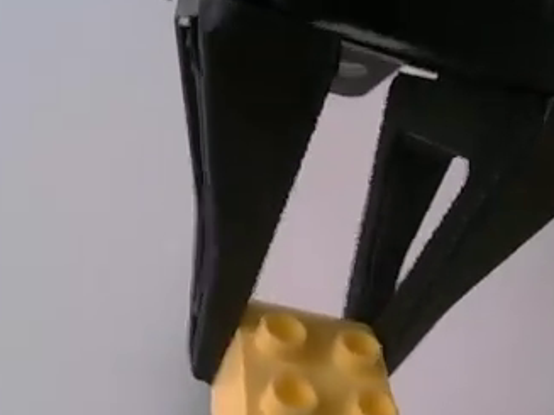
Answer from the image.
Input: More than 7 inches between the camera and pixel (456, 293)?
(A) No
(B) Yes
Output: (A) No
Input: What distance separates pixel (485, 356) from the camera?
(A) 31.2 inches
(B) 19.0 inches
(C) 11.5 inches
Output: (C) 11.5 inches
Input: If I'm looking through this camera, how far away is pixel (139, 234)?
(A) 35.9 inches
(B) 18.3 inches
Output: (B) 18.3 inches
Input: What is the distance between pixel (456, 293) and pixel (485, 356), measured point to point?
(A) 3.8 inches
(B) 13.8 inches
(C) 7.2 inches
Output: (C) 7.2 inches
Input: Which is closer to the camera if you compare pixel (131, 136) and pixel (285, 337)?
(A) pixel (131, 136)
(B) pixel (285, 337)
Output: (B) pixel (285, 337)
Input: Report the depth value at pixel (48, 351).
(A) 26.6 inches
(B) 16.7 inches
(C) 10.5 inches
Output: (B) 16.7 inches
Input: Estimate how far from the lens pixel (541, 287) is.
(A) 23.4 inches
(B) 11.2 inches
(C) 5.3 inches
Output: (B) 11.2 inches
